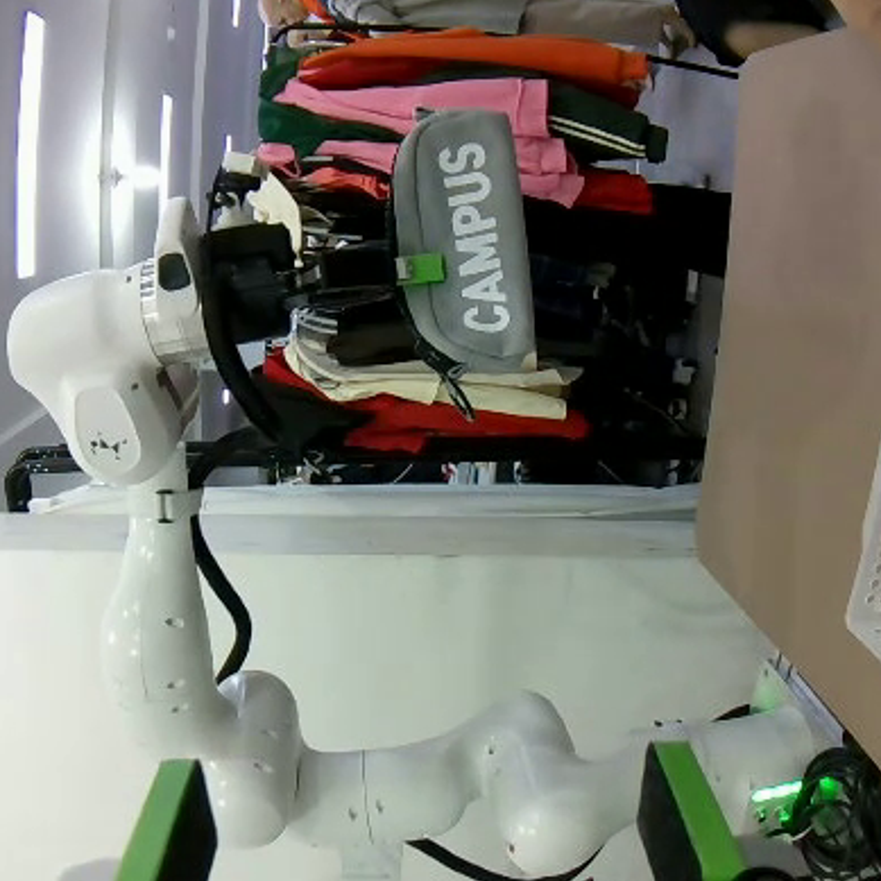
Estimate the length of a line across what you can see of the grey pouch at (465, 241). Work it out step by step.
True size ≈ 9.7 cm
Endpoints: (397, 249), (523, 236)
Apparent size = √((523 - 397)² + (249 - 236)²) = 127 px
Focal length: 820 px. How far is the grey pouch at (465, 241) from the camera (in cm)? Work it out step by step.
Distance from the camera = focal length × true size / apparent size = 820 × 9.7 / 127 = 62.6 cm
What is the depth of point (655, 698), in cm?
203.6
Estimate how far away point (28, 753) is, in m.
1.952
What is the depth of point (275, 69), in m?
1.747
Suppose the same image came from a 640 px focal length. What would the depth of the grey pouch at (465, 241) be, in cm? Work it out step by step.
Distance from the camera = focal length × true size / apparent size = 640 × 9.7 / 127 = 48.9 cm
